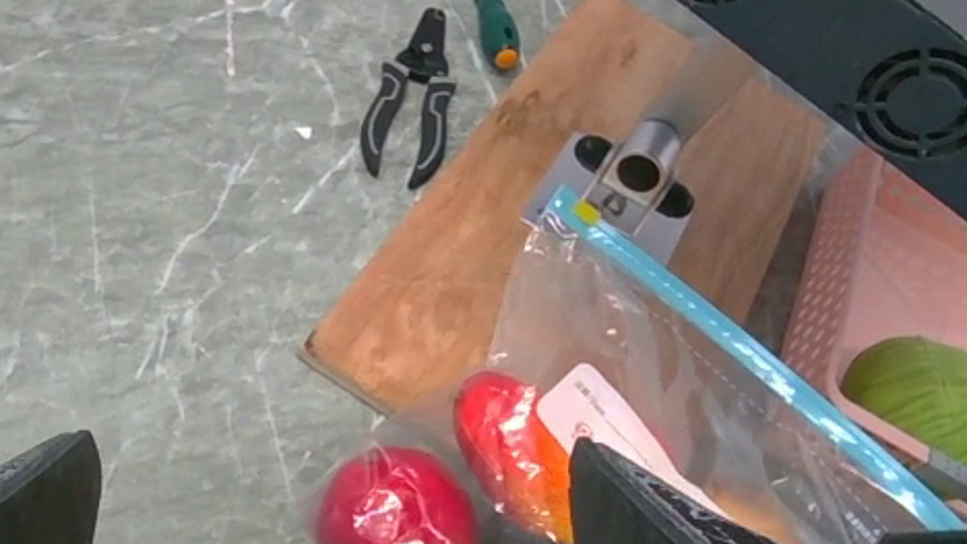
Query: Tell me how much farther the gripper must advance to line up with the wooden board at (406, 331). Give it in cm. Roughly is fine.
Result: About 26 cm.
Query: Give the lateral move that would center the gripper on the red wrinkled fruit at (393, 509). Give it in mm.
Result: Right 16 mm.
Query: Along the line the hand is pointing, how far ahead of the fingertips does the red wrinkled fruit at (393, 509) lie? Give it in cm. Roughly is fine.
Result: About 11 cm.
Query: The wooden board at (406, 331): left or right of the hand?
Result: Right.
